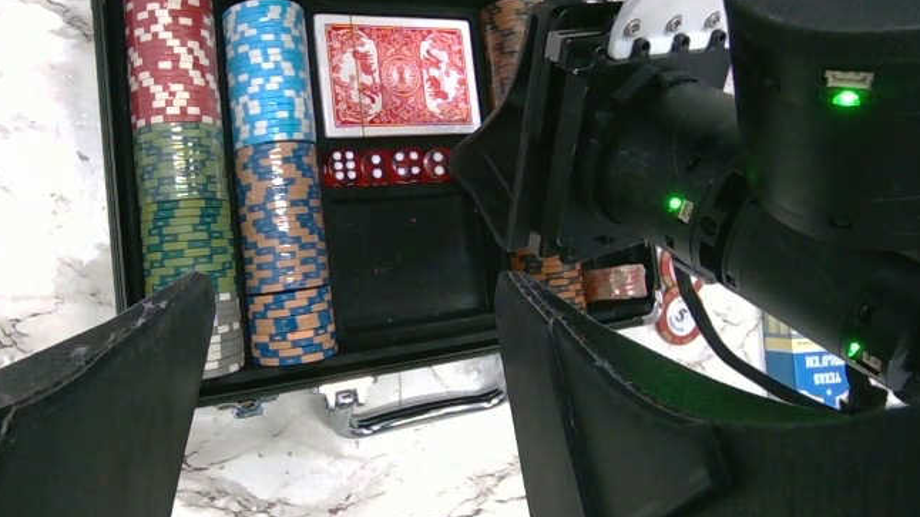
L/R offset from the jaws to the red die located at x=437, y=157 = Right 4 cm.
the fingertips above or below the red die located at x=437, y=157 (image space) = Below.
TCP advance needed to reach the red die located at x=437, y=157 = 15 cm.
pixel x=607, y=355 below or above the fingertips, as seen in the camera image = Below.
